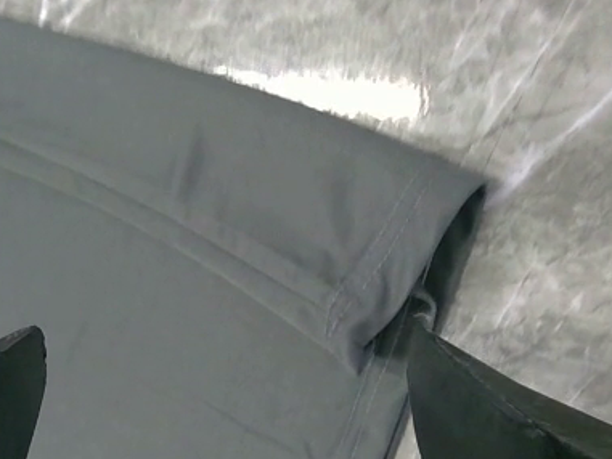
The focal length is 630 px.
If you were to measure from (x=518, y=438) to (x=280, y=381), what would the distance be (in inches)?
7.79

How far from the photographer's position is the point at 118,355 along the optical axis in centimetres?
32.2

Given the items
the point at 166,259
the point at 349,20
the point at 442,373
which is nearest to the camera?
the point at 442,373

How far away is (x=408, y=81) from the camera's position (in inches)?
9.56

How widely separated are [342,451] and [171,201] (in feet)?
0.452

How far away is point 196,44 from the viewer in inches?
11.14

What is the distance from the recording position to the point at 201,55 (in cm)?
28.3

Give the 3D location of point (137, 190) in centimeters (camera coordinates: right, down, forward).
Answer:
(-8.3, -1.9, 30.5)

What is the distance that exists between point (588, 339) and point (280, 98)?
0.485 ft

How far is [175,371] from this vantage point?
1.002 ft

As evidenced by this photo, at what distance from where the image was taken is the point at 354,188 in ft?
0.837

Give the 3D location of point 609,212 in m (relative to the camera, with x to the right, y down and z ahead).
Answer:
(0.099, -0.005, 0.217)

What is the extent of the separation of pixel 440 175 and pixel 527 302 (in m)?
0.055

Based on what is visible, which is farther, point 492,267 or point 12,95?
point 12,95

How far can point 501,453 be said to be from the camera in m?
0.095

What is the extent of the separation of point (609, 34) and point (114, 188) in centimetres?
22.0

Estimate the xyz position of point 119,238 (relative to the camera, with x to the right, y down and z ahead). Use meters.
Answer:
(-0.095, 0.005, 0.314)

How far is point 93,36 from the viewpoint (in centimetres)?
30.9

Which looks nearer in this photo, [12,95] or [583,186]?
[583,186]

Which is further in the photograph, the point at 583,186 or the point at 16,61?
the point at 16,61

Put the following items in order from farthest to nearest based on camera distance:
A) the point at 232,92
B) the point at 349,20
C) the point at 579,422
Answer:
1. the point at 232,92
2. the point at 349,20
3. the point at 579,422

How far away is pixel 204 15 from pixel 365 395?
17.8cm

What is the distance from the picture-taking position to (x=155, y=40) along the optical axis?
0.962 feet
